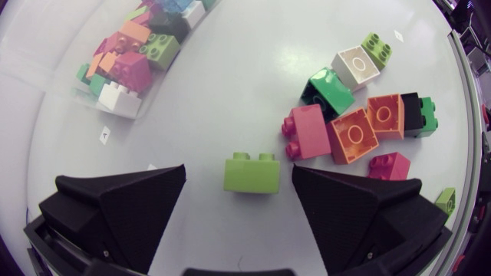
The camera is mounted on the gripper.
* **the lime-green brick at (161, 49) camera distance:** 13 centimeters
* **the green brick at (251, 175) overall length:** 3 centimeters
